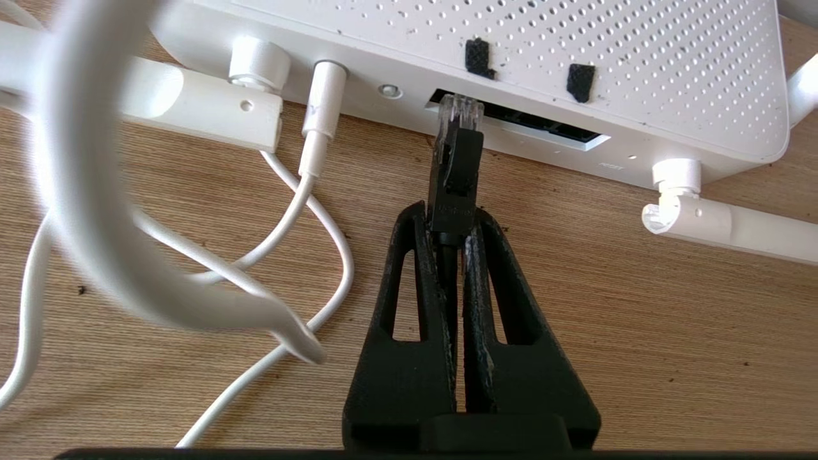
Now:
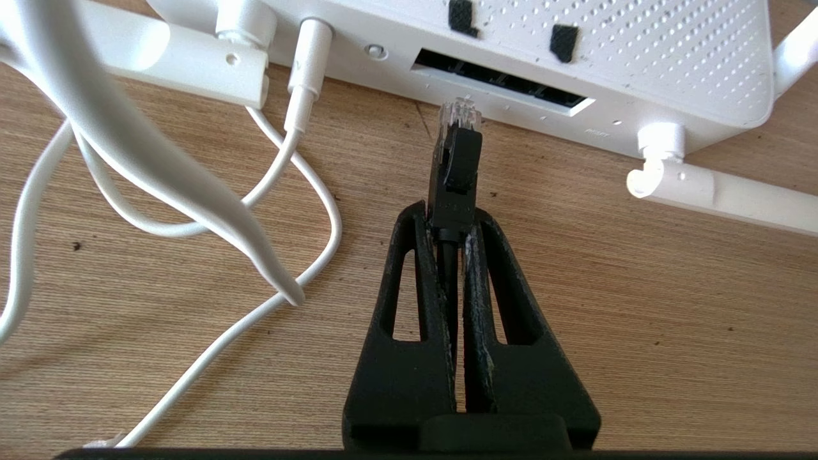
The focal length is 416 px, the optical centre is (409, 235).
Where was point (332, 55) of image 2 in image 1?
[346, 95]
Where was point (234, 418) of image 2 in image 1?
out of view
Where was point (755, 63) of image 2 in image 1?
[771, 97]
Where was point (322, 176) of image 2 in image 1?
[332, 214]
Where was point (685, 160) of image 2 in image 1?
[701, 194]
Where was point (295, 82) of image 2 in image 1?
[309, 126]
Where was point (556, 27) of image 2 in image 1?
[573, 66]
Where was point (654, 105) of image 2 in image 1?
[670, 141]
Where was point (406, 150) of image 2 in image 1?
[418, 185]
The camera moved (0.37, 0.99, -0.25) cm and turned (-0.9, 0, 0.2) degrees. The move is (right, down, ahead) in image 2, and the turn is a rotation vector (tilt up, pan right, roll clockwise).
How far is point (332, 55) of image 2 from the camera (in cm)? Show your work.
In image 1: (346, 95)
Lens distortion: small
Corrected for the turn = (346, 95) rotated by (0.9, 0, -0.2) degrees = (345, 88)
Shift in y = 88 − 55 = 33 px
Pixels from centre = 88 − 235 = -147 px
Depth = (focal length × move down − pixels from centre × move ahead) ÷ shift = (416 × 0.99 − (-147) × (-0.25)) ÷ 33 = (411.84 − 36.75) ÷ 33 = 375.09 ÷ 33 = 11.4 cm
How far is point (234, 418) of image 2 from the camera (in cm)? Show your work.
In image 1: out of view, so can't triangulate
Estimated depth ≈ 11.0 cm
